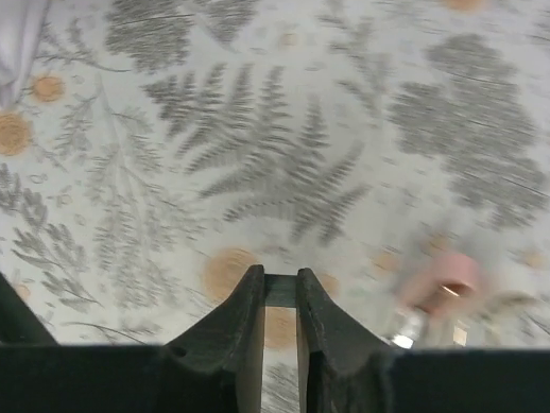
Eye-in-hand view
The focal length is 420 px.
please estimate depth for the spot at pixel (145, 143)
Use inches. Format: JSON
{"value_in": 10.7}

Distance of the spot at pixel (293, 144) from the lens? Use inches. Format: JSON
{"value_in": 10.6}

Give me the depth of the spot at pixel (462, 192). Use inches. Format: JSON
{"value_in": 10.4}

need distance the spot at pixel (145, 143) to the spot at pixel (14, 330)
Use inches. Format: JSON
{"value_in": 5.9}

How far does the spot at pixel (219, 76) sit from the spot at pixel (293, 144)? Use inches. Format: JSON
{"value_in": 2.6}

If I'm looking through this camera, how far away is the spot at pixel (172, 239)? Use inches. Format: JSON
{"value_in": 10.5}

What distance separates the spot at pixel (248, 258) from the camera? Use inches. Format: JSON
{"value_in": 10.4}

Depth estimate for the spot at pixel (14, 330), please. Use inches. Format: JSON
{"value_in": 10.6}

